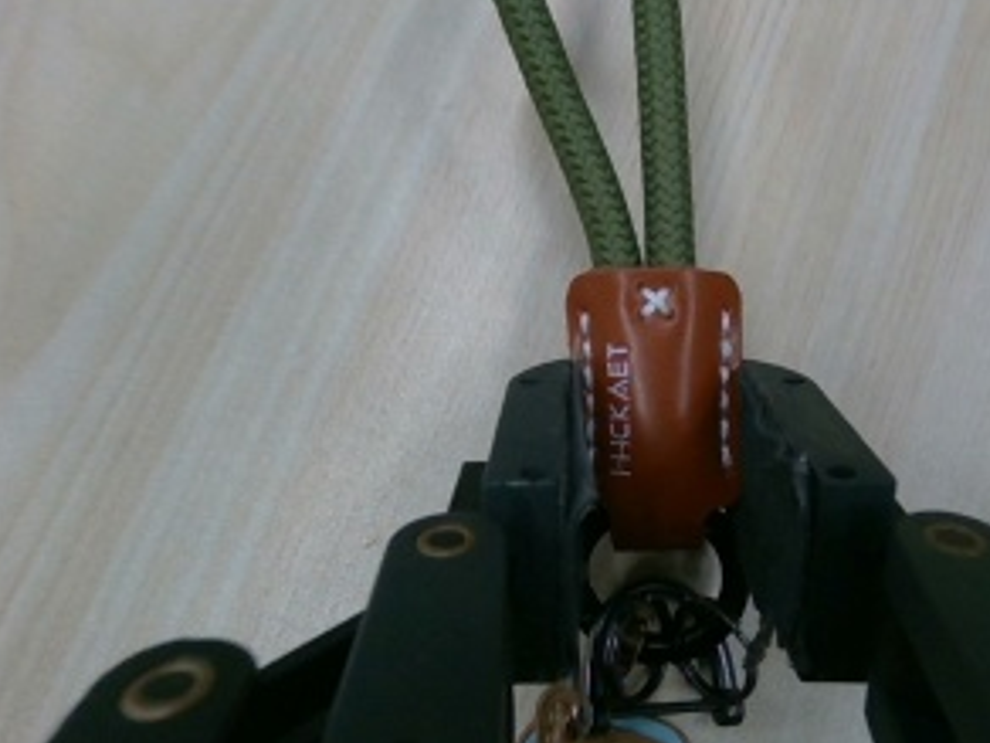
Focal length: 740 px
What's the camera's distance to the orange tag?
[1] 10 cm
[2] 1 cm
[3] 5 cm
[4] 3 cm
1
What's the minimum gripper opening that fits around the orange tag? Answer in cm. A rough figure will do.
2 cm
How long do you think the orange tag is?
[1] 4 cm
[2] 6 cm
1
